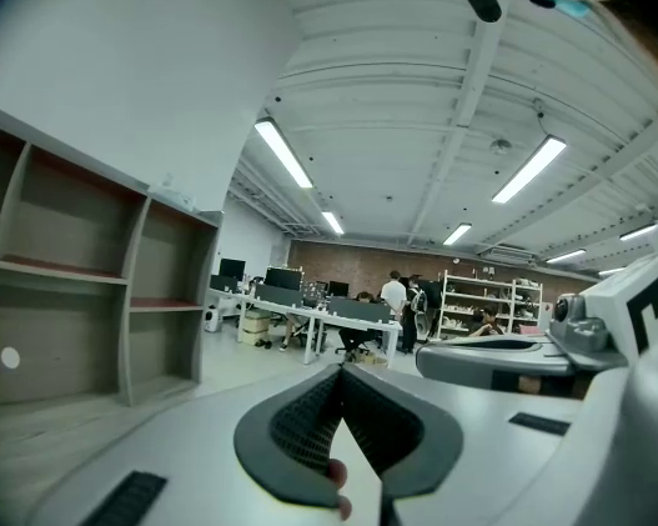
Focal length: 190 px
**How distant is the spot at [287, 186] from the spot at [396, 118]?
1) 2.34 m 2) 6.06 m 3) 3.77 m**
1

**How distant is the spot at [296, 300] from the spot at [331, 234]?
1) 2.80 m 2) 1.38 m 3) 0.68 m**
1

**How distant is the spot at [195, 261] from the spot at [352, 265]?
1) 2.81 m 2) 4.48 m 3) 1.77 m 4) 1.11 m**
2

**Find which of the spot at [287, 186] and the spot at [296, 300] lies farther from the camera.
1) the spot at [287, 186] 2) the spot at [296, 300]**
1

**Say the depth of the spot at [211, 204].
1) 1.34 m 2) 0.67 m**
2

